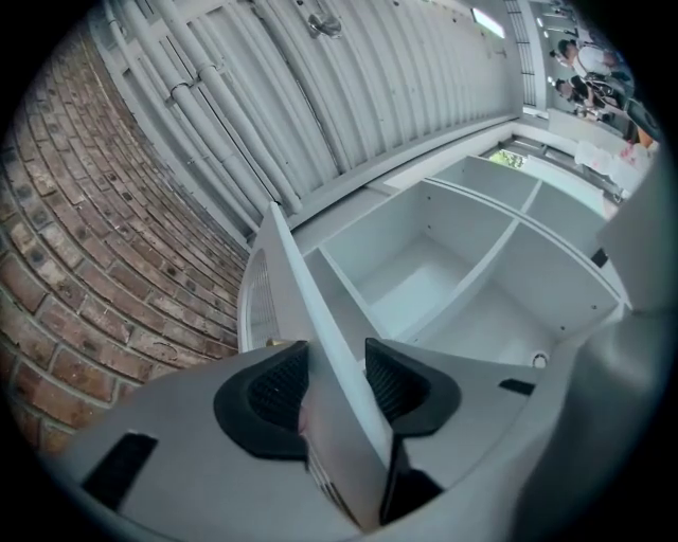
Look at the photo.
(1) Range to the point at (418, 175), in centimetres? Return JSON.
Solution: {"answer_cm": 130.3}
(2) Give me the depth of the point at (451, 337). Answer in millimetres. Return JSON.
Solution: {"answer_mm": 361}
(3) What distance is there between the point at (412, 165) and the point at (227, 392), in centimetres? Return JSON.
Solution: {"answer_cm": 169.5}
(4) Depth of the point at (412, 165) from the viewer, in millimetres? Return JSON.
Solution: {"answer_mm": 1233}
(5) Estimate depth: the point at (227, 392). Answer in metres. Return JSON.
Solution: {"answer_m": 0.041}
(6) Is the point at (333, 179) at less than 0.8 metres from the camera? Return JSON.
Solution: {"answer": false}
